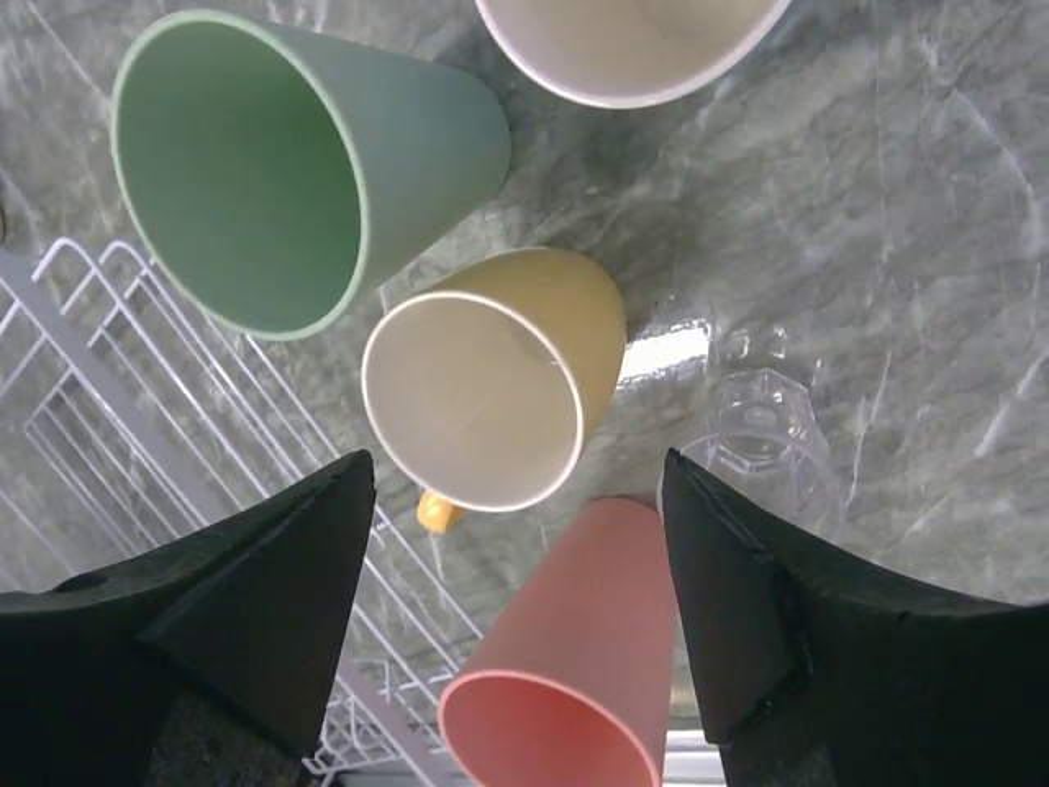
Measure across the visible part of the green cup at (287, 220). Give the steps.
Real size ≈ 8.6 cm
Endpoints: (259, 335), (333, 38)
Size in pixels = sqrt((333 - 259)^2 + (335 - 38)^2) = 306 px
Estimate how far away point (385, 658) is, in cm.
46.9
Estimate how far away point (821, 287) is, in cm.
25.4
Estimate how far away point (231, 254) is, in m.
0.204
